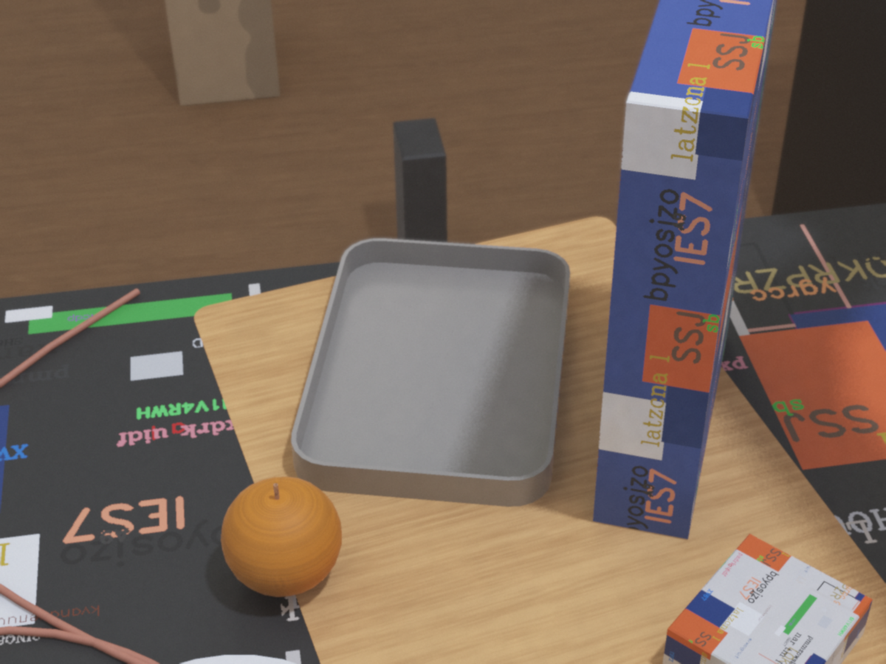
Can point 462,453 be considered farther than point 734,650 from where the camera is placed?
Yes

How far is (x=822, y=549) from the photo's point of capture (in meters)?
0.832

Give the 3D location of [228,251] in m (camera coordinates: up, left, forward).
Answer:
(0.137, 0.368, 2.576)

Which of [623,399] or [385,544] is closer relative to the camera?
[623,399]

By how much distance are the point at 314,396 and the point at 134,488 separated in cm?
12.4

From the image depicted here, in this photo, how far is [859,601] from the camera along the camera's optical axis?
76.6cm

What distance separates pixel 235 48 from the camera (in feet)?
9.395

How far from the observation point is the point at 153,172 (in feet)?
9.055

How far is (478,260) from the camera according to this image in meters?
1.015

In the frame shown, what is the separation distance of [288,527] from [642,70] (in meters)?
0.293

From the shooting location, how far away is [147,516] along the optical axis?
2.811 ft

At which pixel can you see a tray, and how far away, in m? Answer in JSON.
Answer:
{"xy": [436, 374], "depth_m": 0.940}

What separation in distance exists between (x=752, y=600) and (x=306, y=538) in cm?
23.1

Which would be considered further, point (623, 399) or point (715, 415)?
point (715, 415)

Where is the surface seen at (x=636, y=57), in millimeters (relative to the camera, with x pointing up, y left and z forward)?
(558, -392, 3051)

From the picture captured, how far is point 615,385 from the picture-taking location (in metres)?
0.778

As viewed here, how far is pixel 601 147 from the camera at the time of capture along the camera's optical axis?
9.205 feet

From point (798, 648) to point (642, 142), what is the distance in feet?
0.871
